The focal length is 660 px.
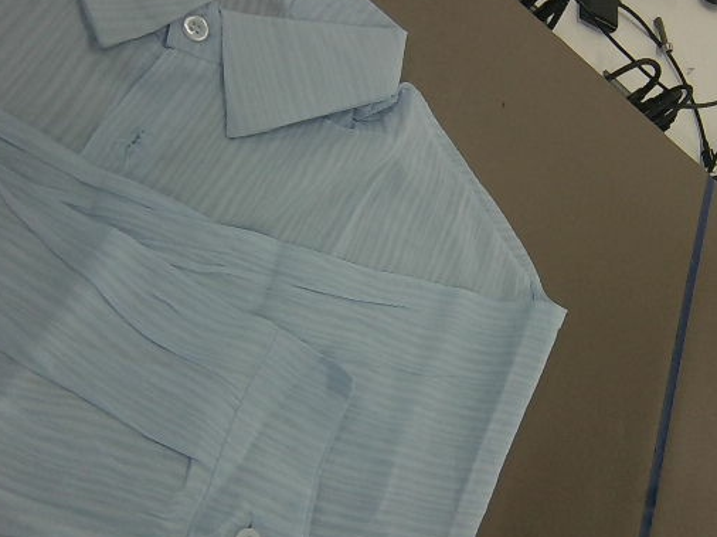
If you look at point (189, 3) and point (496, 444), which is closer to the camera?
point (189, 3)

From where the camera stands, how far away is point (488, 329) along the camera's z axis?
38.3 cm

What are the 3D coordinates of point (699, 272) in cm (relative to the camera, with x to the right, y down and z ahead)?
(27.0, 0.3, 51.0)

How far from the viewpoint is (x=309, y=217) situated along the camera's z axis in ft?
1.10

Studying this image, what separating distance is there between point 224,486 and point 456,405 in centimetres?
13.5

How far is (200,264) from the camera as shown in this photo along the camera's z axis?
0.30 meters

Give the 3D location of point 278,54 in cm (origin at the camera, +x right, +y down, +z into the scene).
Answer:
(-4.1, -10.9, 33.9)

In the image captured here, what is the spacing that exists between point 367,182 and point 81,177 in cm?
14.2

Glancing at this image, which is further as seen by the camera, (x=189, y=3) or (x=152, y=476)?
(x=189, y=3)

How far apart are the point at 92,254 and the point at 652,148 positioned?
0.41 m

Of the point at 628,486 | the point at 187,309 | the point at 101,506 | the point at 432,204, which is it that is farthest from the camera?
the point at 628,486

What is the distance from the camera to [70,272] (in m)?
0.27

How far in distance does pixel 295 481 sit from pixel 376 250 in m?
0.12

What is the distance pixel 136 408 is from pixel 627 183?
1.219ft

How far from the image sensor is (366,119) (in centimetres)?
36.2

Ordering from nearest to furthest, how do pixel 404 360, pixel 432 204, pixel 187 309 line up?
pixel 187 309 < pixel 404 360 < pixel 432 204

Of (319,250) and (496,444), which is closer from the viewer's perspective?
(319,250)

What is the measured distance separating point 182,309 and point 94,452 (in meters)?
0.07

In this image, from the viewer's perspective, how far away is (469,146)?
403 millimetres

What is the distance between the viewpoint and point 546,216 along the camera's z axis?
16.88 inches

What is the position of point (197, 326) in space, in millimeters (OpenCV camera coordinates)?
(-71, 26, 298)

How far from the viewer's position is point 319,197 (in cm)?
33.9

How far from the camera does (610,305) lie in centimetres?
45.0
